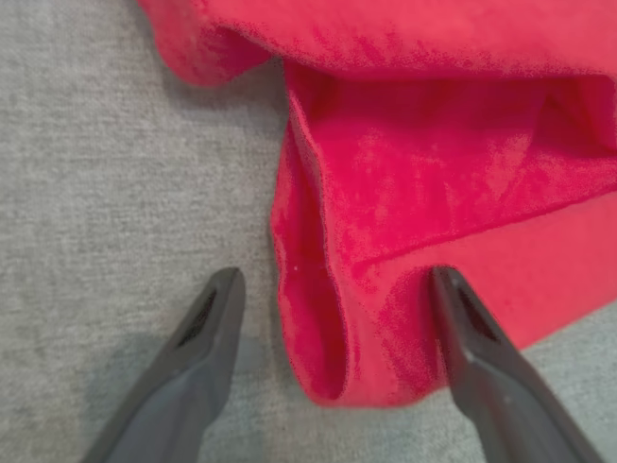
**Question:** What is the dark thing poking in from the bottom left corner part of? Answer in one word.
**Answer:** Gripper

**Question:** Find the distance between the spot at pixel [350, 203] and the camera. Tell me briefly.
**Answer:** Along the camera's viewing axis, the spot at pixel [350, 203] is 10.6 centimetres out.

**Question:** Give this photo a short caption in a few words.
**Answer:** Gripper reaching for crumpled red cloth

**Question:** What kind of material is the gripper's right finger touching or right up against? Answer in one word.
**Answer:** Fabric

